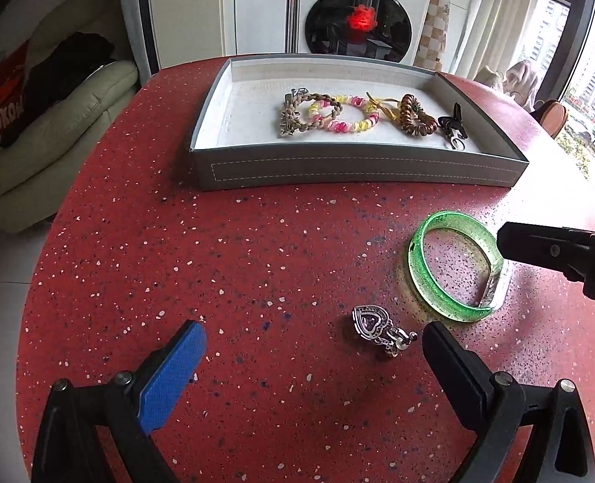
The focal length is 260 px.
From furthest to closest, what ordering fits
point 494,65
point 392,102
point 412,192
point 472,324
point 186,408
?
point 494,65 → point 392,102 → point 412,192 → point 472,324 → point 186,408

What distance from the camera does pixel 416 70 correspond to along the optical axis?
0.930ft

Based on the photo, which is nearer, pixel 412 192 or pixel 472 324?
pixel 472 324

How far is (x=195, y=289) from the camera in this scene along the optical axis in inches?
5.39

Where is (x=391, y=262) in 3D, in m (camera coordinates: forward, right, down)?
(0.148, 0.056, 0.013)

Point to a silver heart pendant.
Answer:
(375,326)

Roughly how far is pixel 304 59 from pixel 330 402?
1.147 feet

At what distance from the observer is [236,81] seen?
0.287m

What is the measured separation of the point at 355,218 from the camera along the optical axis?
166mm

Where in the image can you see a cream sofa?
[57, 119]

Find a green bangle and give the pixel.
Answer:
(455, 269)

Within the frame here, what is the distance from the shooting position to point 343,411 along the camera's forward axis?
10.3 cm

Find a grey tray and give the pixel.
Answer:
(353, 172)

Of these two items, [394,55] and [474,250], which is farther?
[394,55]

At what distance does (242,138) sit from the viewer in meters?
0.210

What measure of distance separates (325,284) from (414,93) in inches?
12.06

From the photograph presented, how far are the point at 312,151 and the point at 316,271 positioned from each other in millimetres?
74

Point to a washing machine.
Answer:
(358, 13)

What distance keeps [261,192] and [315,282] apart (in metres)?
0.076

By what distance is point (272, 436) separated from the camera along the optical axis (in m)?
0.096

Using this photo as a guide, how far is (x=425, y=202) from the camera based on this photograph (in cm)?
17.7

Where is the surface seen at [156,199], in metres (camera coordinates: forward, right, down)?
(0.175, -0.107, -0.032)

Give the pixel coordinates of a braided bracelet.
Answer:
(298, 117)
